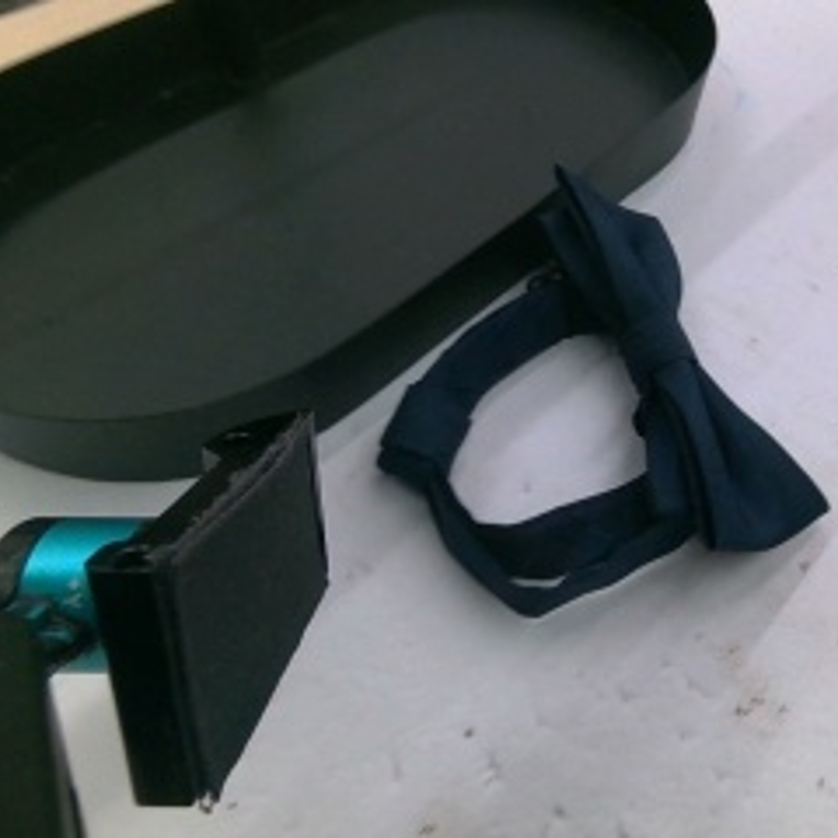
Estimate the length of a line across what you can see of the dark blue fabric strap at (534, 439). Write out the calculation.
Actual size ≈ 7.8 cm
Edges: (431, 502), (691, 345)
Apparent size = √((691 - 431)² + (502 - 345)²) = 304 px
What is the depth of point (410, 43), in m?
0.307
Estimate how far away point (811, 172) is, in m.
0.282
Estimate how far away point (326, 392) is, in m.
0.190
